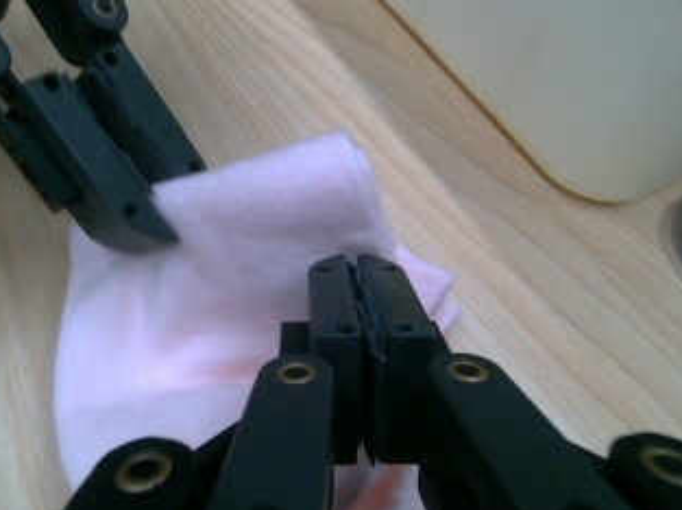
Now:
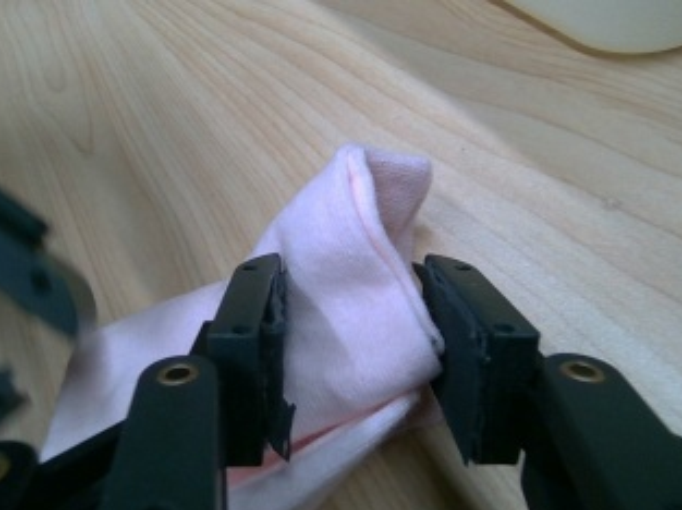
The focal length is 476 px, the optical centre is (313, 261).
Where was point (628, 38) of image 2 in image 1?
[584, 184]
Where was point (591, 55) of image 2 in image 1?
[552, 186]
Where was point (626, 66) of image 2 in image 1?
[575, 203]
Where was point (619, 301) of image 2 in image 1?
[559, 390]
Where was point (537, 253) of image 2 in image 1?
[504, 338]
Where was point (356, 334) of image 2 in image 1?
hidden
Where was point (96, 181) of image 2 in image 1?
hidden
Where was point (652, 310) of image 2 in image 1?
[580, 402]
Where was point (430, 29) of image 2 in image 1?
[433, 118]
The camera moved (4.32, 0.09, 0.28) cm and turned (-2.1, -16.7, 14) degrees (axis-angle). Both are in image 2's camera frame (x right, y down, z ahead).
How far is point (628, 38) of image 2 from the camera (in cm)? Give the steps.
In image 1: (584, 184)
Lens distortion: small
Without the rotation = (584, 184) rotated by (2.1, 16.7, -14) degrees = (775, 45)
Shift in x = 775 − 628 = 147 px
Pixels from centre = 775 − 313 = 462 px
Depth = (focal length × move right − pixels from centre × move ahead) ÷ shift = (476 × 4.32 − 462 × 0.28) ÷ 147 = (2056.32 − 129.36) ÷ 147 = 1926.96 ÷ 147 = 13.1 cm
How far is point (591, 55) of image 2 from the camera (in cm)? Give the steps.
In image 1: (552, 186)
Lens distortion: small
Without the rotation = (552, 186) rotated by (2.1, 16.7, -14) degrees = (728, 61)
Shift in x = 728 − 591 = 137 px
Pixels from centre = 728 − 313 = 415 px
Depth = (focal length × move right − pixels from centre × move ahead) ÷ shift = (476 × 4.32 − 415 × 0.28) ÷ 137 = (2056.32 − 116.2) ÷ 137 = 1940.12 ÷ 137 = 14.2 cm
